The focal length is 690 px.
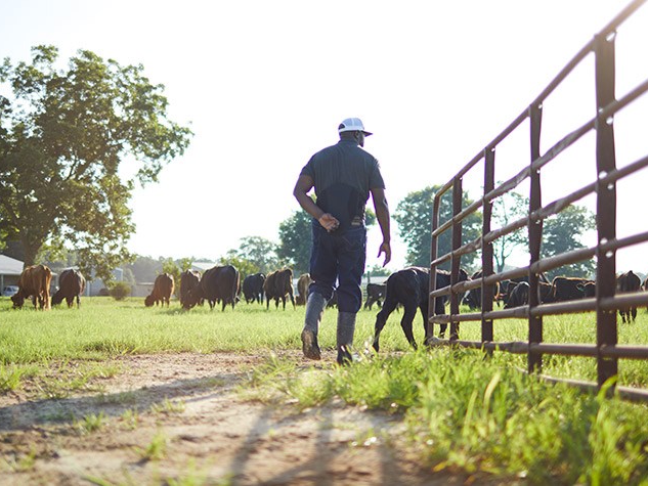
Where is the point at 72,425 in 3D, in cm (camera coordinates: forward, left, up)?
(379, 138, -100)

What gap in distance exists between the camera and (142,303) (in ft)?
166

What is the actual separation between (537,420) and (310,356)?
12.2ft

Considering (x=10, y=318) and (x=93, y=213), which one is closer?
(x=10, y=318)

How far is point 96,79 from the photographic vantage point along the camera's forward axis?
129 feet

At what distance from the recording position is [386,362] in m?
5.03

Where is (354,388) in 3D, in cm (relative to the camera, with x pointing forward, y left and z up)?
(391, -17, -83)

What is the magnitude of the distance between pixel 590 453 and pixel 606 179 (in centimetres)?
166

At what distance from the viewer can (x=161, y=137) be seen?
137 feet

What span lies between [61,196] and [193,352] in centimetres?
2986

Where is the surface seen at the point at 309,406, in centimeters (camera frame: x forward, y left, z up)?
(390, 8, -93)

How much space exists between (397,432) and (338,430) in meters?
0.31

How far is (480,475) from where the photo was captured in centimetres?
245

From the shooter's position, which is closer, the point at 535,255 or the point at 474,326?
the point at 535,255

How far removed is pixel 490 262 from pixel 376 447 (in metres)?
3.64

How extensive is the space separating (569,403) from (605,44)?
6.39 ft

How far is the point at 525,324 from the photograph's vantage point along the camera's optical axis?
528 inches

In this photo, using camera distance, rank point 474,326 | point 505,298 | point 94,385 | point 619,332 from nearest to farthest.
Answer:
point 94,385 → point 619,332 → point 474,326 → point 505,298

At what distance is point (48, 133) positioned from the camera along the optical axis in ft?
121

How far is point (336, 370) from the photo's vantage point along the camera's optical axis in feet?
15.7

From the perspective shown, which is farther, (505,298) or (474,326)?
(505,298)

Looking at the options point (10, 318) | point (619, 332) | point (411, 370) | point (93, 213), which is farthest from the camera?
point (93, 213)

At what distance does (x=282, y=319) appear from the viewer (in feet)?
57.9
